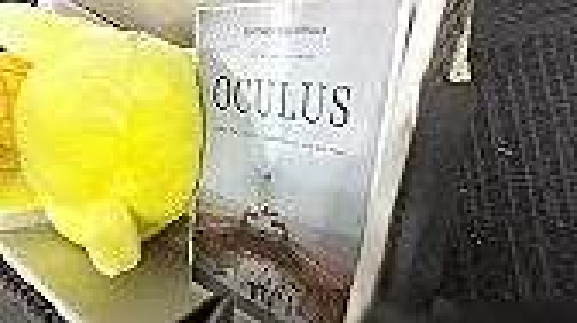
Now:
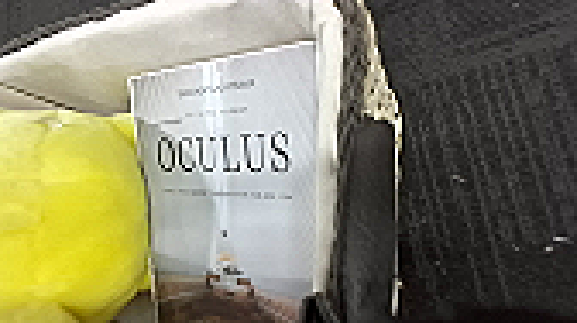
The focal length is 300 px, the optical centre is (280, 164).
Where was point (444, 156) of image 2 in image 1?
[491, 127]
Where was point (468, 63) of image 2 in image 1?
[527, 31]
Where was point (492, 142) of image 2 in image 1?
[546, 114]
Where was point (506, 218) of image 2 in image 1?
[553, 193]
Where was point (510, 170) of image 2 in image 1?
[562, 144]
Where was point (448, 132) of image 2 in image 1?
[497, 102]
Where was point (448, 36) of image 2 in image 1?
[507, 1]
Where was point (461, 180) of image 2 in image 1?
[508, 152]
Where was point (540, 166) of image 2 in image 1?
out of view
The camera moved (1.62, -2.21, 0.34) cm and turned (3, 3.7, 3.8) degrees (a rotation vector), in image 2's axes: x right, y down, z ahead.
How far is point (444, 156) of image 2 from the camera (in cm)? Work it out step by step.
Same point in image 1: (491, 127)
Lens distortion: small
Without the rotation = (491, 127) rotated by (-3, -3.7, -3.8) degrees = (460, 131)
Disparity in y = 131 − 156 = -25 px
Pixels from centre = 131 − 164 = -33 px
Depth = (focal length × move down − pixels from centre × move ahead) ÷ disparity = (300 × (-2.21) − (-33) × 0.34) ÷ (-25) = (-663 − (-11.22)) ÷ (-25) = -651.78 ÷ (-25) = 26.1 cm
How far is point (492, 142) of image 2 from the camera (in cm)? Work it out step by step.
Same point in image 1: (546, 114)
Lens distortion: small
Without the rotation = (546, 114) rotated by (-3, -3.7, -3.8) degrees = (508, 116)
Disparity in y = 116 − 142 = -26 px
Pixels from centre = 116 − 164 = -48 px
Depth = (focal length × move down − pixels from centre × move ahead) ÷ disparity = (300 × (-2.21) − (-48) × 0.34) ÷ (-26) = (-663 − (-16.32)) ÷ (-26) = -646.68 ÷ (-26) = 24.9 cm
